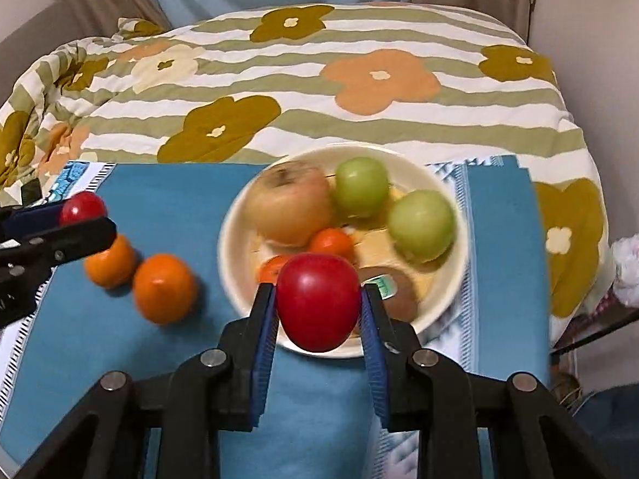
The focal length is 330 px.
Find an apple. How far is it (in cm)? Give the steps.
Position in the image: (422, 225)
Edge pixels: (407, 194), (438, 256)
Size in the image = √((438 - 407)² + (256 - 194)²) = 69 px
Actual size ≈ 5.3 cm
Distance = focal length · actual size / size in the image = 330 · 5.3 / 69 = 25.3 cm
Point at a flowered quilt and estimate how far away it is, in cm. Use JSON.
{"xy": [431, 83], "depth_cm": 72.5}
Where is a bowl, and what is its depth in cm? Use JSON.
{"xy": [244, 250], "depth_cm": 28.2}
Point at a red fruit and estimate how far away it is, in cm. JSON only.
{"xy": [316, 287], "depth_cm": 10.7}
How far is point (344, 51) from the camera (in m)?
0.846
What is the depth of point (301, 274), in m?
0.110
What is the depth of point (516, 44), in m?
0.804
